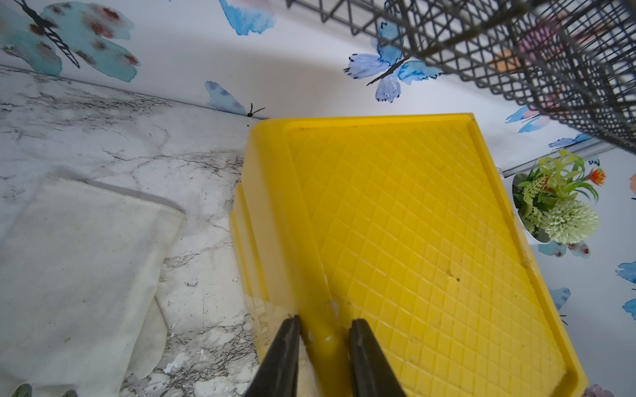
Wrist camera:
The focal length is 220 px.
What depth does the camera see the pale glove located at (79, 258) at?
Depth: 8.7 inches.
Say which is nearer to the lens: point (82, 358) or point (466, 276).
Point (466, 276), it seems.
What depth does the camera see point (152, 236) at?
Close to 9.7 inches.
